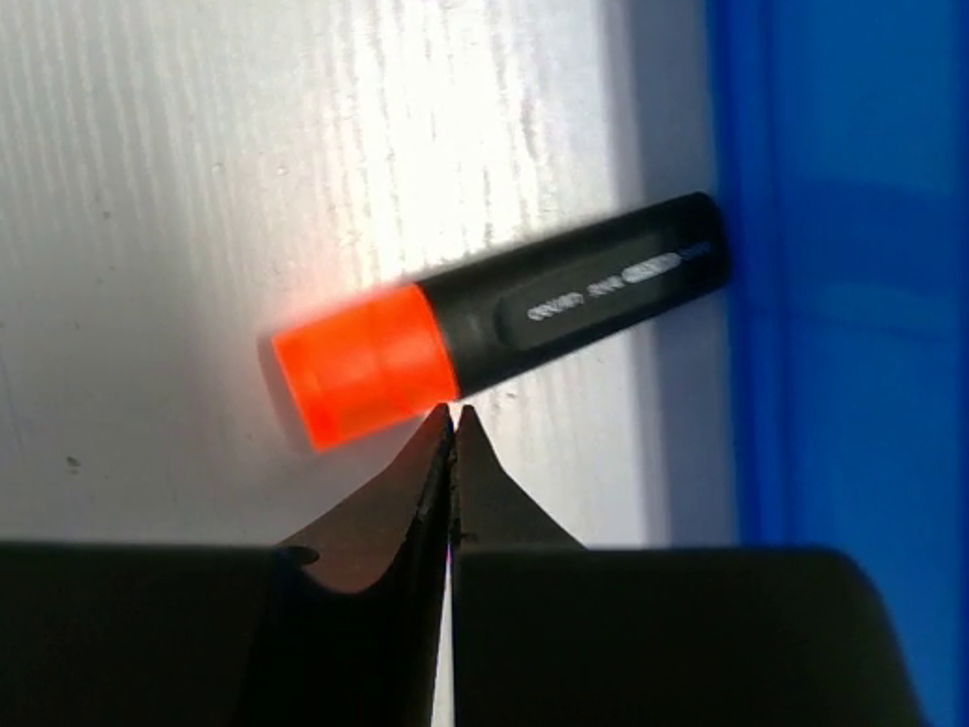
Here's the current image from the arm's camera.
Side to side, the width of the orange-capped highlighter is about 2.6 cm.
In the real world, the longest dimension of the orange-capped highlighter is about 10.3 cm.
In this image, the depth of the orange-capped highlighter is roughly 15.1 cm.
